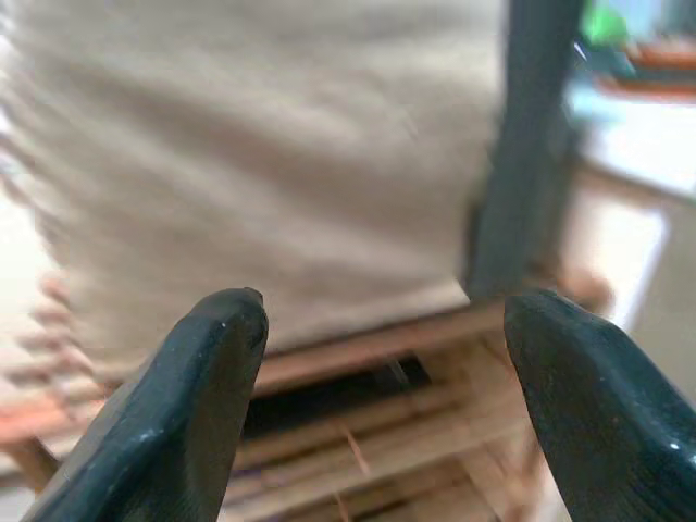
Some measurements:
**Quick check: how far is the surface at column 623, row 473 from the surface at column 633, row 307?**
Roughly 55.3 centimetres

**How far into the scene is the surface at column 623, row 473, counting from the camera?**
Roughly 6.1 centimetres

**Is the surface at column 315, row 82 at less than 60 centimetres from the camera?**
Yes

